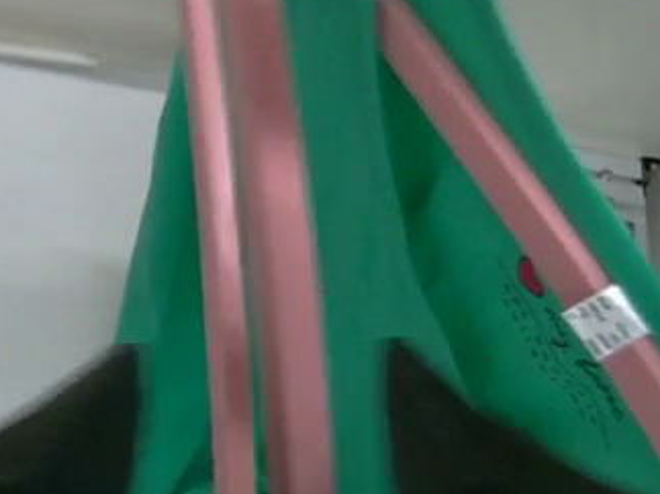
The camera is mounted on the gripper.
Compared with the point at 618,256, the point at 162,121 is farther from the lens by fifteen centimetres.
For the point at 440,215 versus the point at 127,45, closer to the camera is the point at 440,215.
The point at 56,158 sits sixty-five centimetres from the camera.
